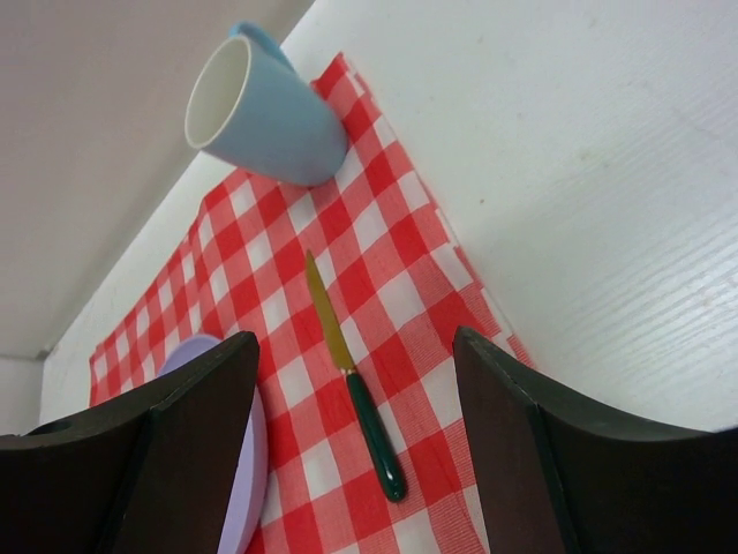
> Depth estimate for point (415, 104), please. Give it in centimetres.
32.6 centimetres
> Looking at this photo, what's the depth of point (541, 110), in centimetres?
25.8 centimetres
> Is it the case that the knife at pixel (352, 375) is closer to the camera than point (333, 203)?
yes
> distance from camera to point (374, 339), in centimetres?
29.3 centimetres
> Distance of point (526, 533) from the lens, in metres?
0.083 metres
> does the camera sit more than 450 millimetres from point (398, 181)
no
